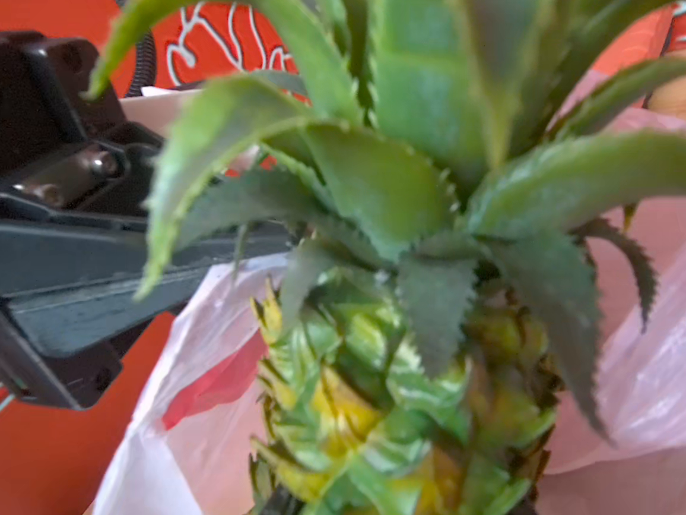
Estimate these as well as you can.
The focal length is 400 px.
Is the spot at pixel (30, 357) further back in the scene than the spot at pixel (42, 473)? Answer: No
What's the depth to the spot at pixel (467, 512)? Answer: ~63 mm
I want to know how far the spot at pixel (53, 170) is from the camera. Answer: ~127 mm
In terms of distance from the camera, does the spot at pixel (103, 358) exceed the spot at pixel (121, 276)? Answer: Yes
